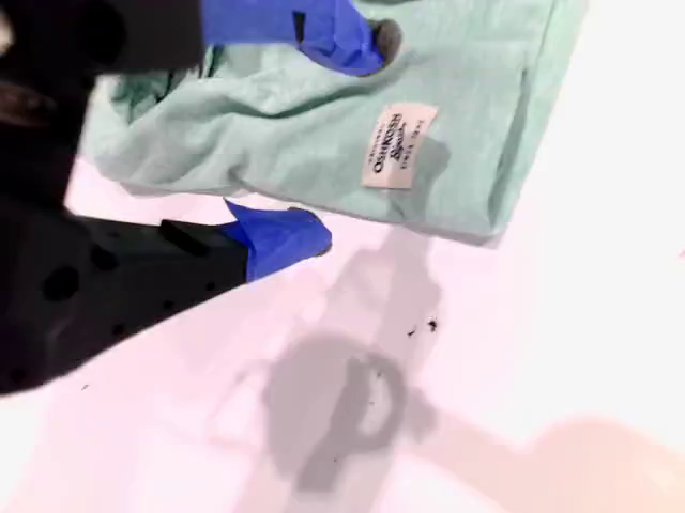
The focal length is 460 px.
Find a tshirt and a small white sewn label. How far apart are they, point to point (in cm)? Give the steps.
Tshirt: pixel (450, 96), depth ~ 13.3 cm
Small white sewn label: pixel (396, 145), depth ~ 13.9 cm
Offset in the image plane ~ 2.0 cm
Depth offset = 13.9 - 13.3 = 0.6 cm
Straight-line distance = sqrt(offset in the image plane**2 + depth offset**2) = sqrt(2.0**2 + 0.6**2) = 2.1 cm
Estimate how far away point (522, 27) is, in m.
0.125
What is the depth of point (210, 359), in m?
0.175
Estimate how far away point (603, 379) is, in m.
0.110
